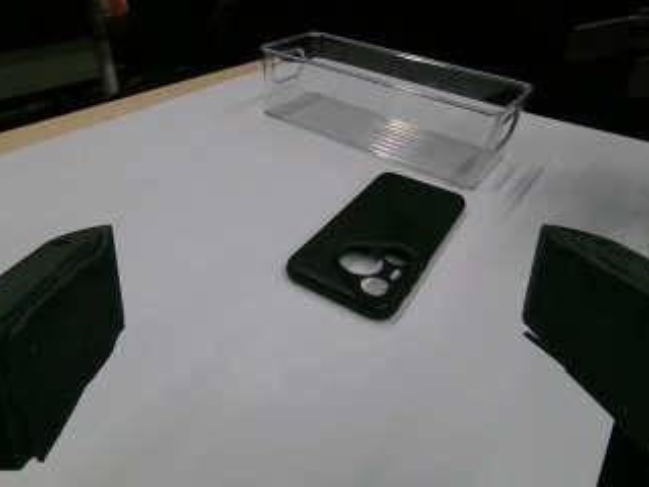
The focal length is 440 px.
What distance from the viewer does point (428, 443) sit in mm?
213

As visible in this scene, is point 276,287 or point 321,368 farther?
point 276,287

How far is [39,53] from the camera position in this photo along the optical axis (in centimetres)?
147.9

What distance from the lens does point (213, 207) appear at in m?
0.351

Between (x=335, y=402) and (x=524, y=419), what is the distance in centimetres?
9.5

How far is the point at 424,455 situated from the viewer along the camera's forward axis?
208mm

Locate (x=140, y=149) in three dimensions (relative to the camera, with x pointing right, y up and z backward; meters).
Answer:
(-0.179, 0.092, -0.419)

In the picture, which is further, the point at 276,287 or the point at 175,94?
the point at 175,94

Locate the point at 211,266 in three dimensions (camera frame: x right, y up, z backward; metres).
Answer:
(-0.077, -0.016, -0.296)

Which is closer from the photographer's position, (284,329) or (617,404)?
(617,404)

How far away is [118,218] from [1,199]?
10.1 cm

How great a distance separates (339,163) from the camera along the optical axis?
1.412ft

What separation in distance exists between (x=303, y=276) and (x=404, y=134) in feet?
0.655

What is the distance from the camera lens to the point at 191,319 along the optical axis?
25.7 cm

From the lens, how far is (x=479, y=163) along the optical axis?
0.391 meters

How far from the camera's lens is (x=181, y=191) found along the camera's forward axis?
14.37 inches

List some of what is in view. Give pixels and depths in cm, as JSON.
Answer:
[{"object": "case", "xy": [378, 244], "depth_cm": 31.2}]

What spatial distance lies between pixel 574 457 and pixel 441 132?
0.267m
